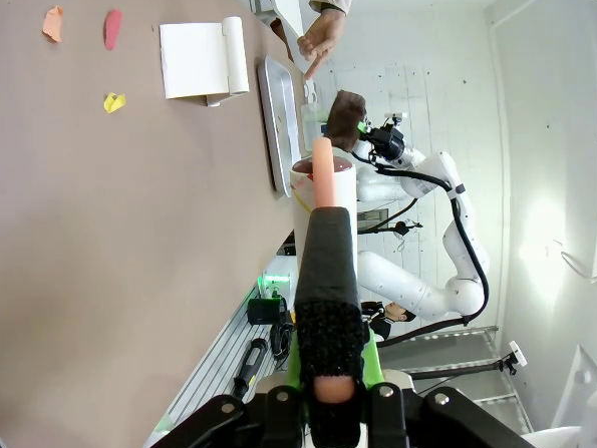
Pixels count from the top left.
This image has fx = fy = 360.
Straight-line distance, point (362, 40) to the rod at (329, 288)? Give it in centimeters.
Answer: Approximately 409 cm.
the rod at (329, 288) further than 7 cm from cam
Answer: Yes.
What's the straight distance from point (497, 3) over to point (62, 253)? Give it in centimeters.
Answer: Approximately 411 cm.
